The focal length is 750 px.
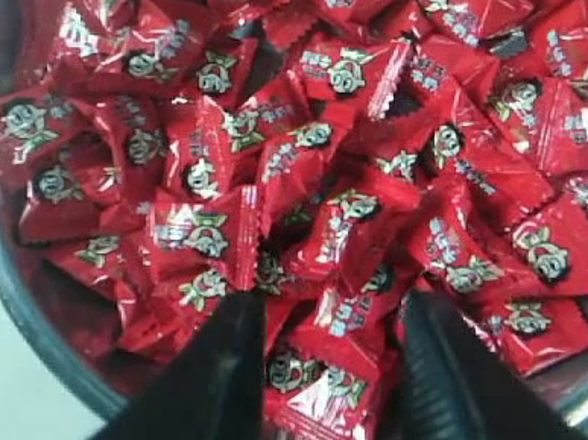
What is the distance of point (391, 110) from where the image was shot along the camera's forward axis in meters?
0.231

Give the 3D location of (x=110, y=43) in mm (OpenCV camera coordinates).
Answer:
(-59, -57, 239)

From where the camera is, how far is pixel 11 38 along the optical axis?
0.809ft

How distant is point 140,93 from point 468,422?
191 mm

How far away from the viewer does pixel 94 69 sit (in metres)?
0.243

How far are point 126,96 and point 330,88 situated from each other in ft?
0.220

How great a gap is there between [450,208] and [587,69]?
0.056 metres

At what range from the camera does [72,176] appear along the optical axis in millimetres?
248

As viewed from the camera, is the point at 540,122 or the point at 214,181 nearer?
the point at 540,122

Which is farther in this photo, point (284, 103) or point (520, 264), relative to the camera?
point (284, 103)

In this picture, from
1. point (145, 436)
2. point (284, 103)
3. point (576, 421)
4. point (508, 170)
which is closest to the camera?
point (145, 436)

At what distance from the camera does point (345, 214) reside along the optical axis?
8.53 inches

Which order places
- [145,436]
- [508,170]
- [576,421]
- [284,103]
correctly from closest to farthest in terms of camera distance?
[145,436]
[576,421]
[508,170]
[284,103]

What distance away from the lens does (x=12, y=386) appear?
0.283m

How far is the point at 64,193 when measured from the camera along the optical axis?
248mm

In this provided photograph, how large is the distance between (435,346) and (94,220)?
179 millimetres

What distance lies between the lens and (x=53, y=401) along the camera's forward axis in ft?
0.913

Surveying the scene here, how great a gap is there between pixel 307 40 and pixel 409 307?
146 millimetres

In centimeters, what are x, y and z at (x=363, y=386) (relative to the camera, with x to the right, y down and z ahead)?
(2.0, 4.8, 22.3)

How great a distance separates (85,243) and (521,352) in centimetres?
14.1

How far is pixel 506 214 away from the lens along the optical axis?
221 mm

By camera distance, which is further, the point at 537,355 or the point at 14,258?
the point at 14,258

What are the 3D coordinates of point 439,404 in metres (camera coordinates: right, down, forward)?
(0.018, 0.022, 0.092)
